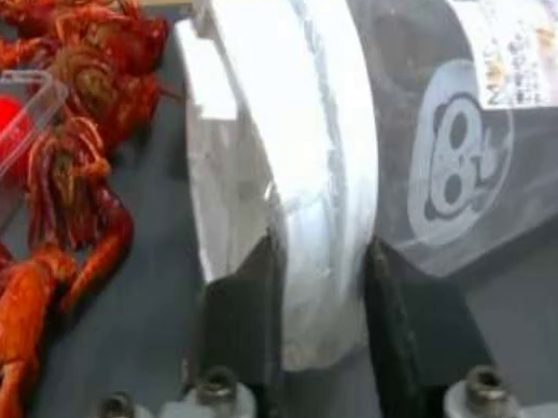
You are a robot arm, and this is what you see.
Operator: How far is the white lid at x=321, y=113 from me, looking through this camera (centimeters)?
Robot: 12.3 centimeters.
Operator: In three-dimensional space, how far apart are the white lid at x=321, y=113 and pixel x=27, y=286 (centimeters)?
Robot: 9.0 centimeters.
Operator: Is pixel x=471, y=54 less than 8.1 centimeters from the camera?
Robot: No.
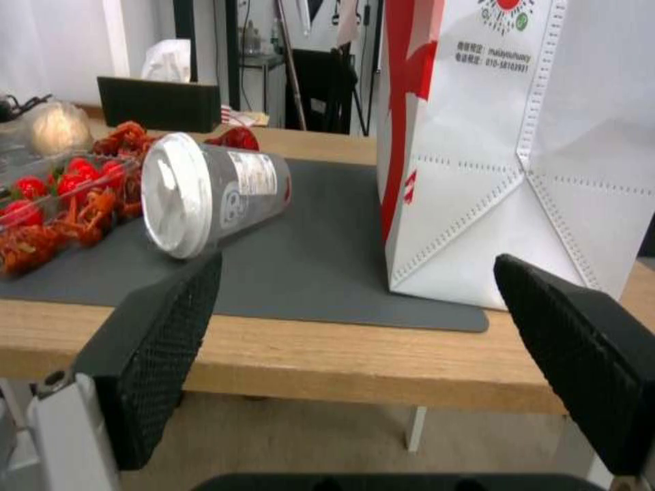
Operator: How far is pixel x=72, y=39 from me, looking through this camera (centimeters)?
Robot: 73.2 centimeters.
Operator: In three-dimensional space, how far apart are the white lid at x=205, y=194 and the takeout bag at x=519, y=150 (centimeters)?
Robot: 25.6 centimeters.
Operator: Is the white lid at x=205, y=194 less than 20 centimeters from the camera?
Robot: No.
